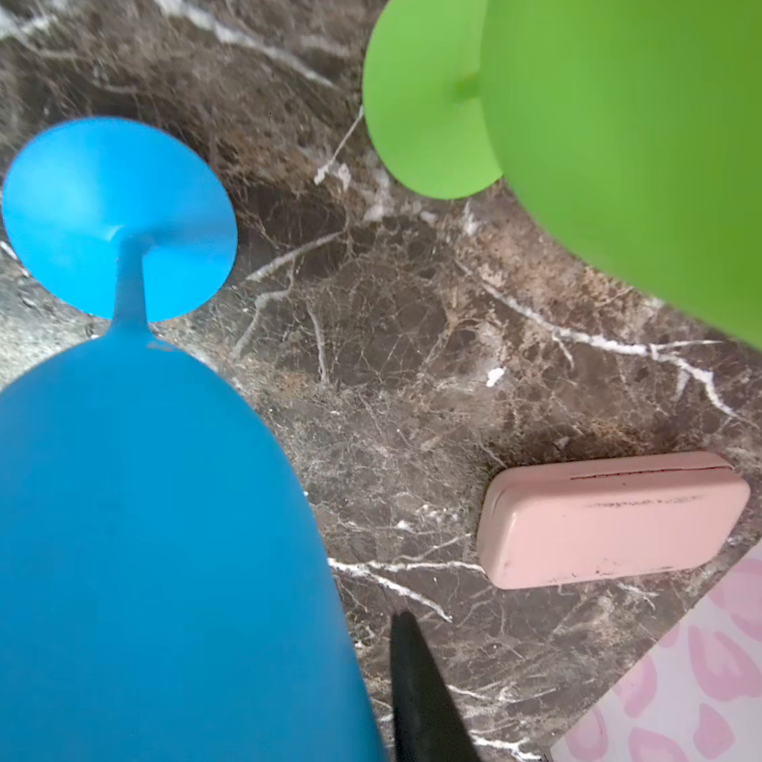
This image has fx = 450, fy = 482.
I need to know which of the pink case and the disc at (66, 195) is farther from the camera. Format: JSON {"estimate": "pink case"}
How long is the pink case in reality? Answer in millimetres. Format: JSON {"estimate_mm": 165}
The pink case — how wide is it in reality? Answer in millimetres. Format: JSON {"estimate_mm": 71}
